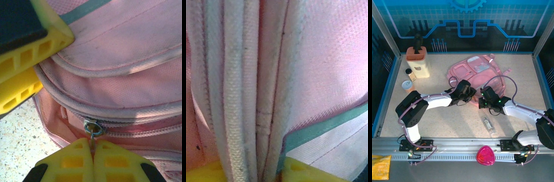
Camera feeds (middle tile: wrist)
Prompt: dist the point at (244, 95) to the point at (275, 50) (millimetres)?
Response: 17 millimetres

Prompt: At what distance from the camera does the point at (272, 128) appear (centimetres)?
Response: 7.2 centimetres

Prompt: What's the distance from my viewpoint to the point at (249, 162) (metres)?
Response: 0.068 metres

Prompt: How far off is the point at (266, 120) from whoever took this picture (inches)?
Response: 2.8 inches

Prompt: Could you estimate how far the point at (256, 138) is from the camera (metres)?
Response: 0.071 metres

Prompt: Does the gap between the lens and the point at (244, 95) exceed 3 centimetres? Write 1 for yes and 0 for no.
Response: 1

